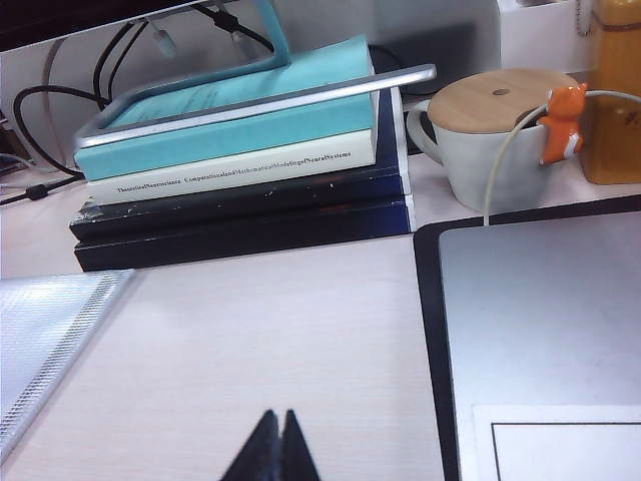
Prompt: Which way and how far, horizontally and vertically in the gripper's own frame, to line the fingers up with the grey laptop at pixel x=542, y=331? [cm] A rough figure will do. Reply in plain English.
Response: To center the grey laptop at pixel x=542, y=331 on the tool axis, the gripper moves 11 cm to the right and 7 cm down.

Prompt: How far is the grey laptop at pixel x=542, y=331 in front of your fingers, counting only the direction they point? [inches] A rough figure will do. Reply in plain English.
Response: For the fingertips to be even with the grey laptop at pixel x=542, y=331, the arm must advance 4 in.

